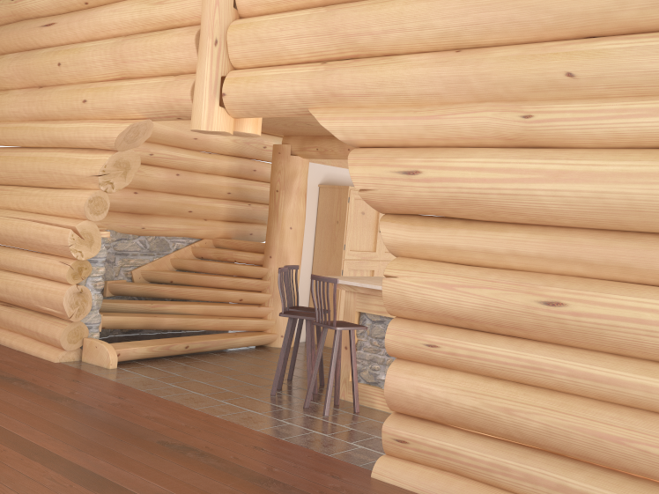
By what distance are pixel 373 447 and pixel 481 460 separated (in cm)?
143

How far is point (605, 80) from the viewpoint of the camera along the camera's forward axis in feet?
16.1

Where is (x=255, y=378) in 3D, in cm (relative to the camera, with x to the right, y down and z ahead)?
(-84, 150, 893)

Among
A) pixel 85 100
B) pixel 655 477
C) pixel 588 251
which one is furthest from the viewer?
pixel 85 100

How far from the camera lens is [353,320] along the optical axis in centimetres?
820

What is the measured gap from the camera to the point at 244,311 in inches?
432

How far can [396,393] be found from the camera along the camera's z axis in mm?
5768

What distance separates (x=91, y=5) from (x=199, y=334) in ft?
16.5

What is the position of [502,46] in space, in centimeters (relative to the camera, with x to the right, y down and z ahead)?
(122, -141, 550)

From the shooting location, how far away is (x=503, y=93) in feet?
17.7

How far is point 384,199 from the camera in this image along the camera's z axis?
592 centimetres

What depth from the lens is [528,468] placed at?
5135 mm

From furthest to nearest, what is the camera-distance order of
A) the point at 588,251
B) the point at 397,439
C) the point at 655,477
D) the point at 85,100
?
the point at 85,100 > the point at 397,439 > the point at 588,251 > the point at 655,477

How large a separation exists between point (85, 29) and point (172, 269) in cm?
392

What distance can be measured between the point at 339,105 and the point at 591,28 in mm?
2080

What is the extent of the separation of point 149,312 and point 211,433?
4091mm

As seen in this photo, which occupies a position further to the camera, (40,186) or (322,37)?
(40,186)

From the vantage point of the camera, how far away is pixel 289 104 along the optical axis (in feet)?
21.9

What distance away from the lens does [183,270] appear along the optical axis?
37.8 feet

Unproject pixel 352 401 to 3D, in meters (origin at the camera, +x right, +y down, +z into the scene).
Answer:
(0.24, 1.60, 8.18)

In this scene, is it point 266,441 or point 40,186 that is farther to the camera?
point 40,186

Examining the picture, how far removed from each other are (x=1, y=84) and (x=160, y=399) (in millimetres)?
5114

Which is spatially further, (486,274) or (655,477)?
(486,274)
